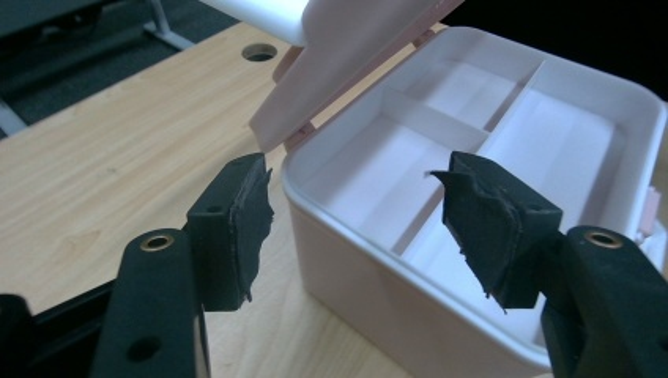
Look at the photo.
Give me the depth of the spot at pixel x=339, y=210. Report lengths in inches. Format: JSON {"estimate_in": 7.4}
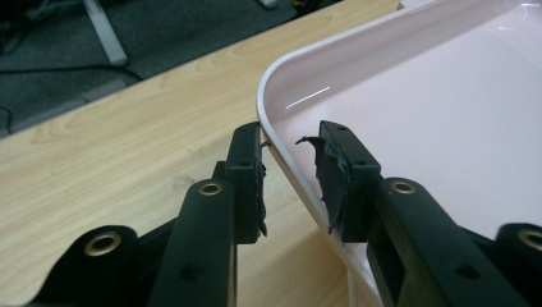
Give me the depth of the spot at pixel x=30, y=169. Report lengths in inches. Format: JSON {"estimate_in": 9.0}
